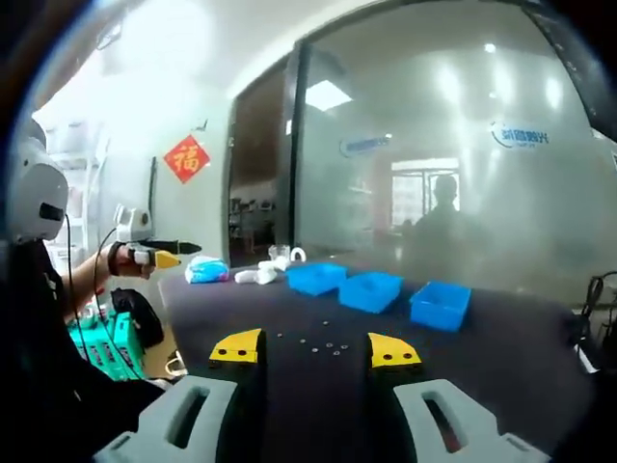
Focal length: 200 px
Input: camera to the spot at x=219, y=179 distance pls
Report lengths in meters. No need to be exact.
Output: 1.7
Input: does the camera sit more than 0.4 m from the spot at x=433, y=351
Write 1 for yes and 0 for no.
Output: 0
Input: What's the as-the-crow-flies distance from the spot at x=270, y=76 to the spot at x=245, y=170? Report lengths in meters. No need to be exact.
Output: 0.9
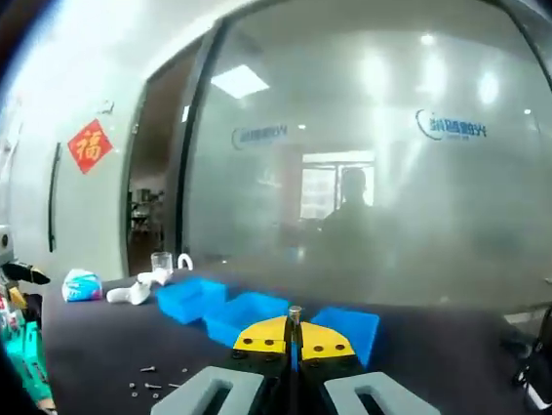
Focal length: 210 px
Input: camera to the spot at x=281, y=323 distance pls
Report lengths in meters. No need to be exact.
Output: 0.1
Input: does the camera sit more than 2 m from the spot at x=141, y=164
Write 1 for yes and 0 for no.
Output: 0
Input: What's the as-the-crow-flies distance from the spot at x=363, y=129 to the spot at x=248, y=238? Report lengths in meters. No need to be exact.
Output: 0.5
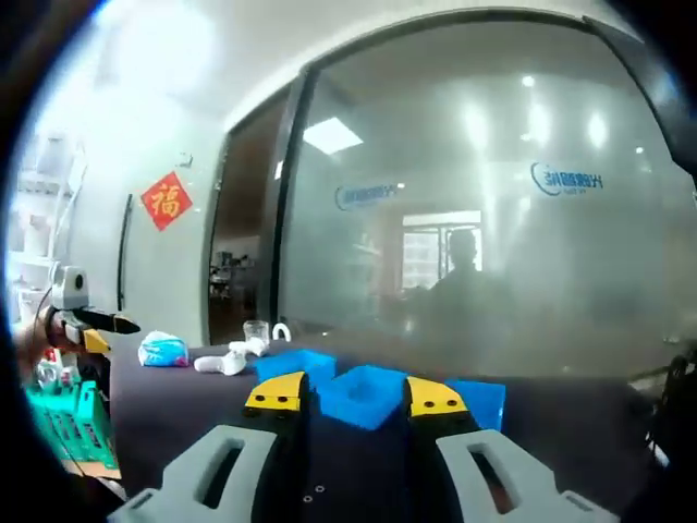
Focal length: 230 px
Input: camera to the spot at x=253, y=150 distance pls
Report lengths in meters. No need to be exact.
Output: 1.3
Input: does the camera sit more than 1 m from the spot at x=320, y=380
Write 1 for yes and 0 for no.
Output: 0
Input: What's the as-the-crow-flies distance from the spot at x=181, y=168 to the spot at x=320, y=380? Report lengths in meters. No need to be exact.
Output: 1.8
